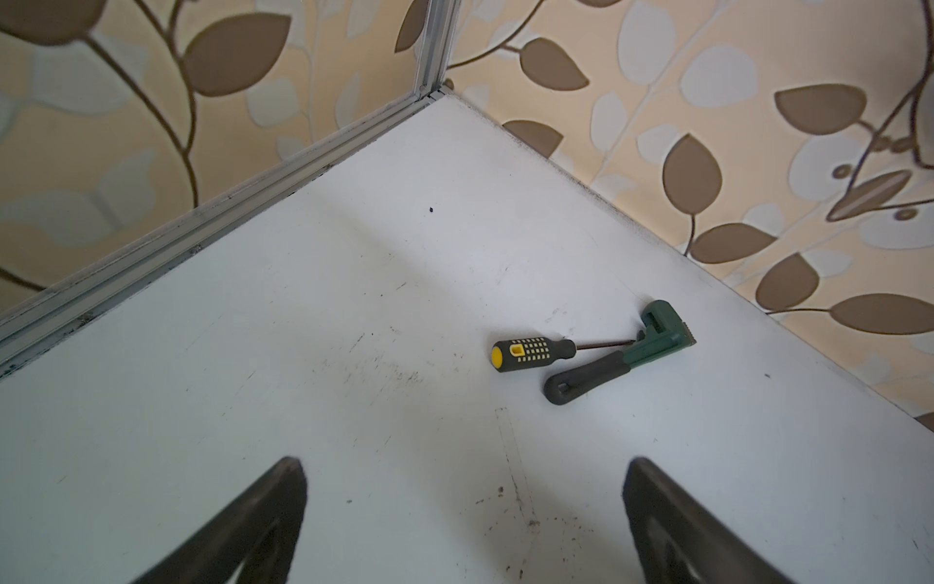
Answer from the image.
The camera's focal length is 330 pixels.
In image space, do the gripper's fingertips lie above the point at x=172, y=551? Yes.
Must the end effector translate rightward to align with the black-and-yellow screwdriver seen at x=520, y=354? Yes.
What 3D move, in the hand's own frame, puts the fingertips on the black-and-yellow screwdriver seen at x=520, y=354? Right by 5.2 centimetres; down by 9.0 centimetres; forward by 17.7 centimetres.
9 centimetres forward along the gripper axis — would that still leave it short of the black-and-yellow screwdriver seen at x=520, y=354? Yes.
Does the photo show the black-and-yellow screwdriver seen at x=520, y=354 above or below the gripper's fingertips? Above.
